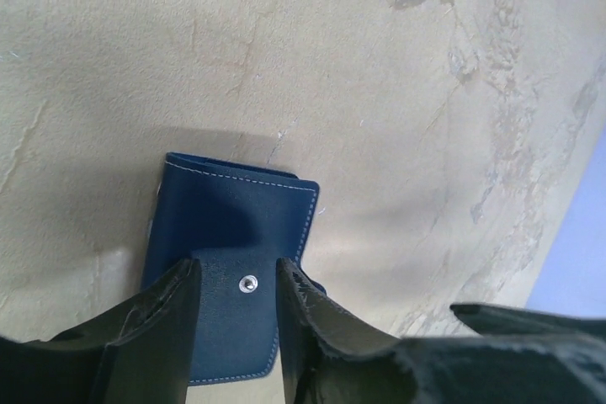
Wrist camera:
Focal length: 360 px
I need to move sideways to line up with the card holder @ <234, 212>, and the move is 0.2 cm left.
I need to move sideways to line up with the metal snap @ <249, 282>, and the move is 0.4 cm right.
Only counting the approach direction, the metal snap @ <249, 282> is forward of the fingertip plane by 1.3 cm.
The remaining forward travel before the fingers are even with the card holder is 2.8 cm.
